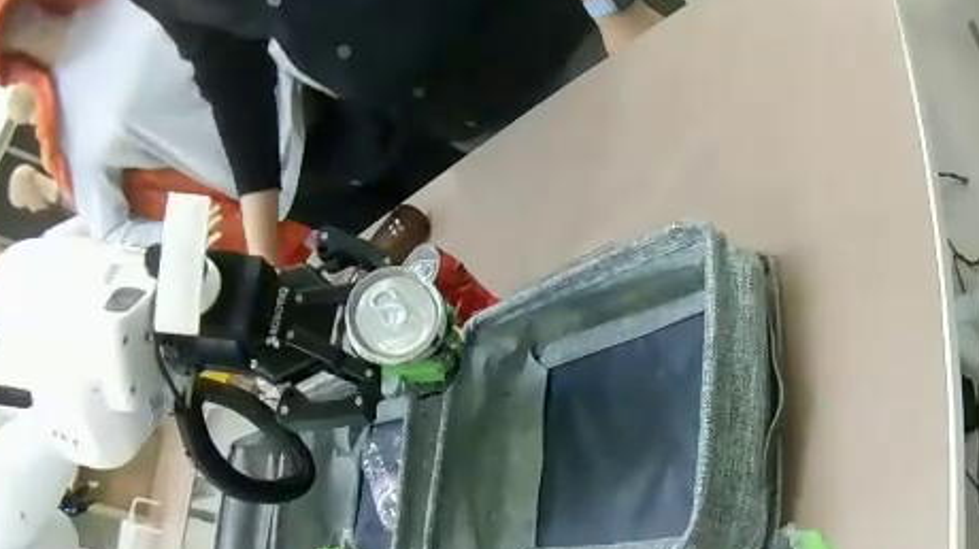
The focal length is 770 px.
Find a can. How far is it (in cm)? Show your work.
Pixel: (394, 309)
Endpoints: (345, 315), (447, 315)
Size in pixels = 447 - 345 = 102 px
Physical size: about 6.4 cm
Depth = focal length * physical size / size in pixels = 770 * 6.4 / 102 = 48.3 cm
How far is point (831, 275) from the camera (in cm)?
47.4
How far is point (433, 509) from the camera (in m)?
0.606
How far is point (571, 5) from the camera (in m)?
0.874
